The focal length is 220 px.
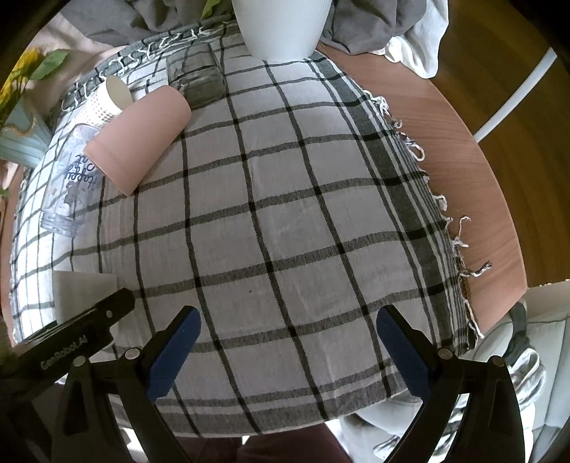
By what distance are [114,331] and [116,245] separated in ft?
0.281

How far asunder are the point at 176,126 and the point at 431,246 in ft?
0.896

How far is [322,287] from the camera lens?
6.60 inches

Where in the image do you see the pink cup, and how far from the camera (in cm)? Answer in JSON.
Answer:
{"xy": [139, 135], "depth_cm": 14.3}

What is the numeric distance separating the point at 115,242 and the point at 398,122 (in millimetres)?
339

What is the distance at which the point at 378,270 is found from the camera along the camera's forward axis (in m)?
0.171

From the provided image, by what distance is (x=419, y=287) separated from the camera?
0.552 feet

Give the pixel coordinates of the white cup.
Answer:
[83, 293]

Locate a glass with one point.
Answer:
(196,80)

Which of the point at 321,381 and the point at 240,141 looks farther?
the point at 240,141

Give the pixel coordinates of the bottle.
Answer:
(71, 181)

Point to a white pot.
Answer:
(281, 25)

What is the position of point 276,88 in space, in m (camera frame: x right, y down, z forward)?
(-0.013, -0.190, 0.218)

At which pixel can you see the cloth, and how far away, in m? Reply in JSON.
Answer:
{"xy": [285, 213], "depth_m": 0.181}

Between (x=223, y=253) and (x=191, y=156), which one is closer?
(x=223, y=253)

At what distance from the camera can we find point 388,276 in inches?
6.70

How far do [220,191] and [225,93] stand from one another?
143 mm

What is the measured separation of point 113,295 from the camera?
117mm

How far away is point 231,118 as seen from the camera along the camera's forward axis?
20.6 centimetres

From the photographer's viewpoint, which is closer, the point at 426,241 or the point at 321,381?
the point at 321,381

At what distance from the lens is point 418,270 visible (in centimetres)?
17.2

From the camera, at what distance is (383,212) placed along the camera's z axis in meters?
0.183

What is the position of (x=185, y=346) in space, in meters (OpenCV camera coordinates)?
(-0.047, 0.047, 0.085)
